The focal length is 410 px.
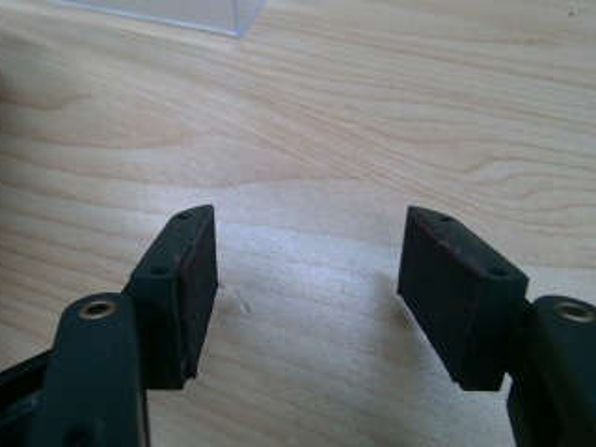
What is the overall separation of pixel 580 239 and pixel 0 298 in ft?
0.571

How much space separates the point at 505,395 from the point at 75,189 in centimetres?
14.2

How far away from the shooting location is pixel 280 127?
0.486 ft

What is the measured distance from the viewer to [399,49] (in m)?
0.169

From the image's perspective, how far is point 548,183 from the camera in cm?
13.6

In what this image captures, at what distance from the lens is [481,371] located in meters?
0.076

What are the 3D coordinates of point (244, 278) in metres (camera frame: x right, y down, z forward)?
(-0.016, 0.016, 0.118)

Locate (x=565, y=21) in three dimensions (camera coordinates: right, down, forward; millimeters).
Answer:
(114, -86, 178)

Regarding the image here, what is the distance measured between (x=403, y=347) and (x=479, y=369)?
3.4 cm

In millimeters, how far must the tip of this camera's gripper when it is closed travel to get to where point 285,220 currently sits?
19

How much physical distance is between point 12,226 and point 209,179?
0.217 feet

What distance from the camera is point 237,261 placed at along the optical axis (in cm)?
12.1

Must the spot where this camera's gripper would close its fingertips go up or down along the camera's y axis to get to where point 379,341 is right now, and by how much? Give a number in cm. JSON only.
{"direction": "down", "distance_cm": 2.5}

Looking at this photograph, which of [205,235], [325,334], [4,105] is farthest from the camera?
[4,105]

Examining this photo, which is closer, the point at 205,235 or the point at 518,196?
the point at 205,235

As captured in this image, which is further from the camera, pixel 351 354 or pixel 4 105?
pixel 4 105

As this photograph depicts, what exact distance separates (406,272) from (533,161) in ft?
0.222

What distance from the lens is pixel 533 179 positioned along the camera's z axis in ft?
0.448

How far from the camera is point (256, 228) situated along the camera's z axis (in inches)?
5.00

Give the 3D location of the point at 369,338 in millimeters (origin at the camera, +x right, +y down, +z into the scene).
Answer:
(19, 31, 110)

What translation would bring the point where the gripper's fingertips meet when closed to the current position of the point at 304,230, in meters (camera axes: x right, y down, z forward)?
(-0.001, -0.004, 0.014)

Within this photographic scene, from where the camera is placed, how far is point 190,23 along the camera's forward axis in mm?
175

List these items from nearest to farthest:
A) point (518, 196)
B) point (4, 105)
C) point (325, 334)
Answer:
point (325, 334) < point (518, 196) < point (4, 105)

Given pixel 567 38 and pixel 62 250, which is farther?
pixel 567 38

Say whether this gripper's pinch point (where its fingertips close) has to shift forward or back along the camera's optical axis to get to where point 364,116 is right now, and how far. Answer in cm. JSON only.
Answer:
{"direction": "forward", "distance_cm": 3.8}

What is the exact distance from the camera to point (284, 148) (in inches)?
5.64
